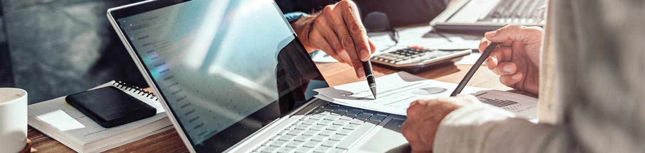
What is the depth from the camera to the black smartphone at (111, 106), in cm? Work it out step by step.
Edges: (65, 98), (156, 110)
Physical span across the view ≈ 13.0 cm
Span in pixels = √((156 - 65)² + (110 - 98)²) = 92 px
Focal length ≈ 480 px
Depth = focal length × physical span / span in pixels = 480 × 13.0 / 92 = 67.8 cm
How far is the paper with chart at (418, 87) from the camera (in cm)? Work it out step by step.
Edges: (317, 88), (531, 118)
Physical span across the view ≈ 33.1 cm
Span in pixels = √((531 - 317)² + (118 - 88)²) = 216 px
Depth = focal length × physical span / span in pixels = 480 × 33.1 / 216 = 73.6 cm
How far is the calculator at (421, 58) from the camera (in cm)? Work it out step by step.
Edges: (370, 61), (472, 50)
Physical span across the view ≈ 20.3 cm
Span in pixels = √((472 - 370)² + (61 - 50)²) = 103 px
Depth = focal length × physical span / span in pixels = 480 × 20.3 / 103 = 94.6 cm
